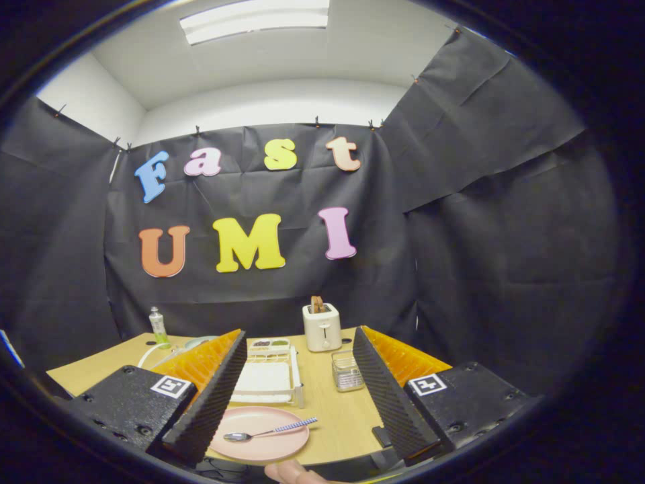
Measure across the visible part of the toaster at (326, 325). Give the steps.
True size ≈ 12.4 cm
Edges: (304, 329), (340, 324)
Size in the image = √((340 − 304)² + (329 − 324)²) = 36 px
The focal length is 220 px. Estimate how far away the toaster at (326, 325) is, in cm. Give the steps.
Distance from the camera = focal length × true size ÷ size in the image = 220 × 12.4 ÷ 36 = 75.8 cm
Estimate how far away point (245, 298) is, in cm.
99.8
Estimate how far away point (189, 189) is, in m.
1.038
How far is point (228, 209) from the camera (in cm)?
106.1
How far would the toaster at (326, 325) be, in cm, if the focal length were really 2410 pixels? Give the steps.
Distance from the camera = focal length × true size ÷ size in the image = 2410 × 12.4 ÷ 36 = 830.1 cm
